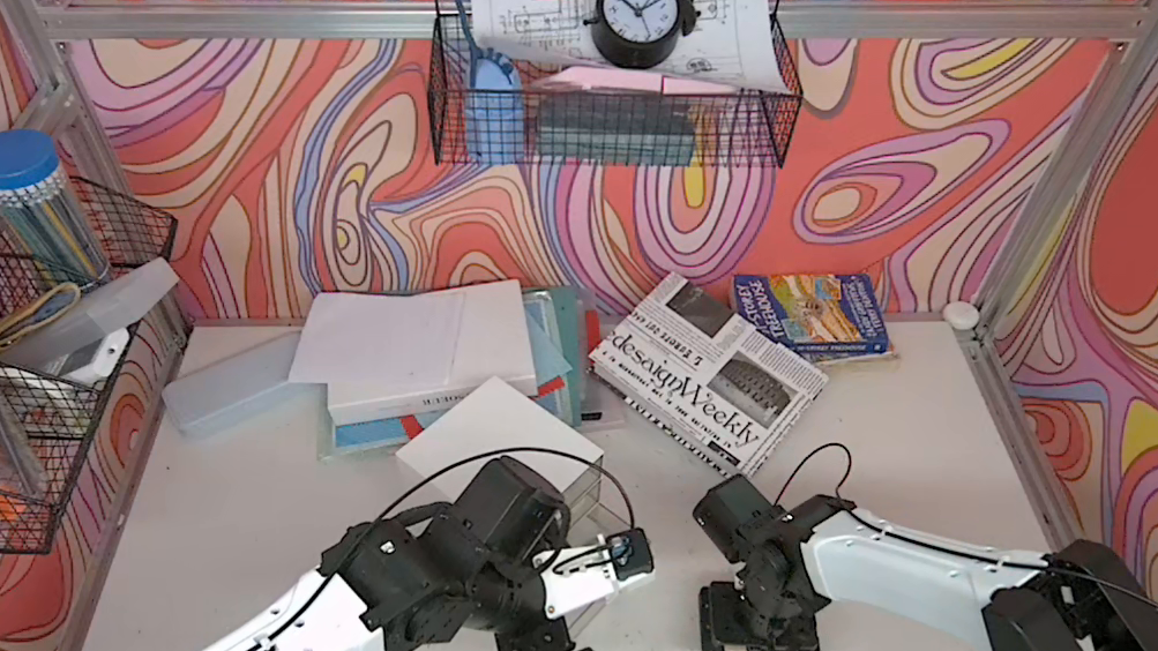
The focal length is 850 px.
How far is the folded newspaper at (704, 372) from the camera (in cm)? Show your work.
Edge pixels: (628, 317), (779, 426)
Physical span ≈ 23.6 cm
Span in the image = √((779 - 628)² + (426 - 317)²) = 186 px
Depth = focal length × physical span / span in the image = 850 × 23.6 / 186 = 107.8 cm
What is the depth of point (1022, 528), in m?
1.028
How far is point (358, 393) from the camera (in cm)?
107.1
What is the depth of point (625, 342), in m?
1.092
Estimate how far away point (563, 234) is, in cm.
116.4
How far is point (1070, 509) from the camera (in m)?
1.075
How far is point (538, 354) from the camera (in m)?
1.121
